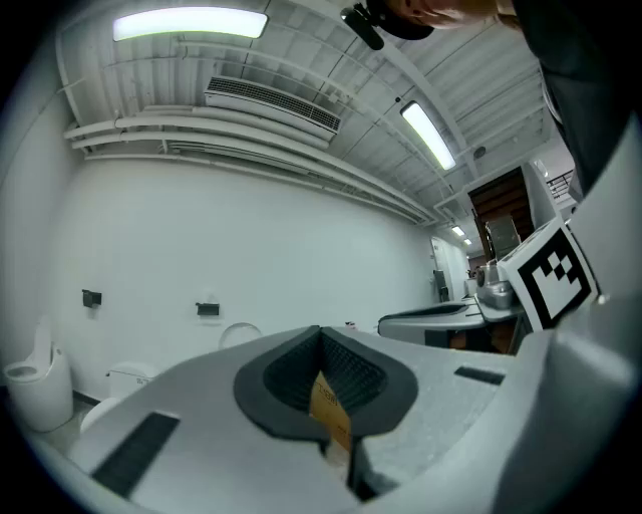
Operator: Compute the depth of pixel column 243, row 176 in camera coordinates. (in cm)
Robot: About 155.4 cm from the camera.
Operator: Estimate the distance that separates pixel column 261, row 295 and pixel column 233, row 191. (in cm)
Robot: Just about 115.0 cm.
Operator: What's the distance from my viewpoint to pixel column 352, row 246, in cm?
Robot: 208.5 cm or so.
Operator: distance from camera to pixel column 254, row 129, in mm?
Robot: Its depth is about 1133 mm.
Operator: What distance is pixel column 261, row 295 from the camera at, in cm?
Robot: The camera is 130.4 cm from pixel column 261, row 295.
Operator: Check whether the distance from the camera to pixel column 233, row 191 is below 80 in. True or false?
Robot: true
